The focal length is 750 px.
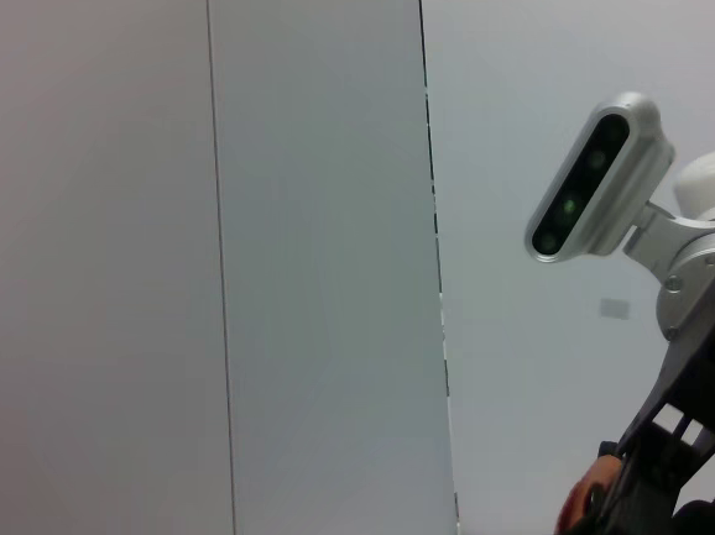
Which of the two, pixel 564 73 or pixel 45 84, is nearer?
pixel 45 84

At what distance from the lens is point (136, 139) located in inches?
20.91

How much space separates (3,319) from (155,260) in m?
0.12

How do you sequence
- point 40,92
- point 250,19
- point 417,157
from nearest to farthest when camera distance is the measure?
point 40,92
point 250,19
point 417,157

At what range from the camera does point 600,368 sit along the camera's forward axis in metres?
0.85

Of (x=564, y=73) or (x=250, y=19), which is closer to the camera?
(x=250, y=19)

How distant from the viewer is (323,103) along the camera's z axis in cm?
73.2

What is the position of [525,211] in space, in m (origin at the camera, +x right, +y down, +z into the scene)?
(0.193, -0.064, 0.874)

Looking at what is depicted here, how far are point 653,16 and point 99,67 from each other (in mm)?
585

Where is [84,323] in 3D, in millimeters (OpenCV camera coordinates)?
(-176, 36, 483)

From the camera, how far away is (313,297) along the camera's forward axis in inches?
27.59

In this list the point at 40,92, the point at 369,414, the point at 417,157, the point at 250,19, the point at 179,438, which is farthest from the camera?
the point at 417,157

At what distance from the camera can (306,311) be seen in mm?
690

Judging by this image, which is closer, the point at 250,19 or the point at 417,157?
the point at 250,19

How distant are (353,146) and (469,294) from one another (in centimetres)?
24.9

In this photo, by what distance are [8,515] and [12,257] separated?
0.488 feet

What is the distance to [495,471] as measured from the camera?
89.8 centimetres

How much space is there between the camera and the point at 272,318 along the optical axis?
25.50 inches

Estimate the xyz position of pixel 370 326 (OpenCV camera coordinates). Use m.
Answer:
(0.013, 0.062, 0.782)

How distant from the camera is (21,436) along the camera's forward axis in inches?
17.35

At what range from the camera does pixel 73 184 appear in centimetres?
48.3

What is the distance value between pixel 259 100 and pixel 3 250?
0.28 meters

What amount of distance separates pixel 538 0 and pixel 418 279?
13.46 inches
